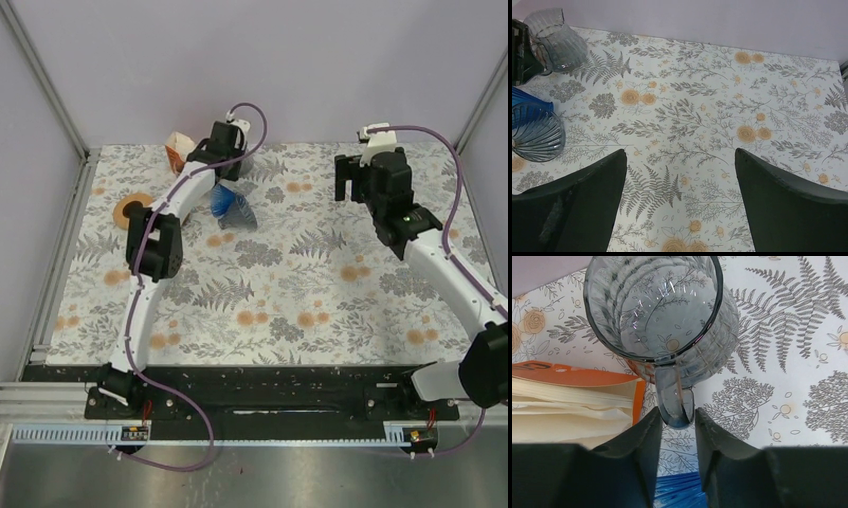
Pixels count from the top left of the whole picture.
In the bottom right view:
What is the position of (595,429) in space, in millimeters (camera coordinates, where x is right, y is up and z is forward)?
(-70, -38, 168)

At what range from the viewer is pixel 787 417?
0.19m

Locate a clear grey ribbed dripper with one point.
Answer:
[654, 308]

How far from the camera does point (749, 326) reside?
19.1cm

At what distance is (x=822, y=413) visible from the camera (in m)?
0.18

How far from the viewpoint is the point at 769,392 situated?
0.19 m

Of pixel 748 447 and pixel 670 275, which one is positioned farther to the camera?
pixel 670 275

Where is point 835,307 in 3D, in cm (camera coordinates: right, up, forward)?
(13.7, 6.8, 17.9)

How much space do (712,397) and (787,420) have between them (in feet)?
0.23

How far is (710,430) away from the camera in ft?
0.31

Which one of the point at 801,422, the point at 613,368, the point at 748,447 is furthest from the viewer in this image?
the point at 613,368

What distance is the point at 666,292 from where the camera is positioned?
20.2 cm

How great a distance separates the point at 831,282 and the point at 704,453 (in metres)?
0.19

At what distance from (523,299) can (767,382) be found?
0.28 m

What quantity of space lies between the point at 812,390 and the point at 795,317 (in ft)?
0.22

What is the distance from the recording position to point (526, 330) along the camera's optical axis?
0.23 metres

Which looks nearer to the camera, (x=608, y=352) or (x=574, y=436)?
(x=574, y=436)

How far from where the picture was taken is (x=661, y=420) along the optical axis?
12.6 cm
